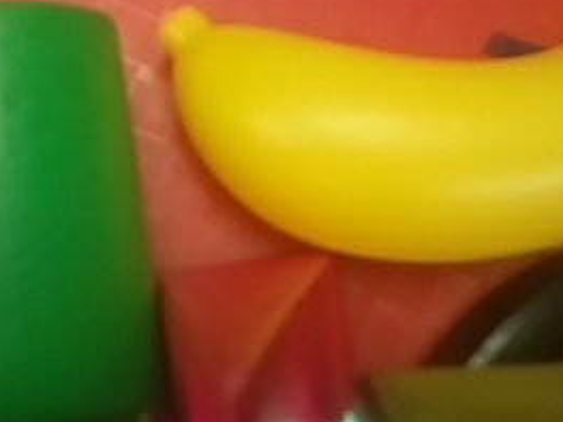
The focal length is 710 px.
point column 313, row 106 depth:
8.5cm
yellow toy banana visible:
YES
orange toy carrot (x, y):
not in frame
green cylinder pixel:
column 1, row 211
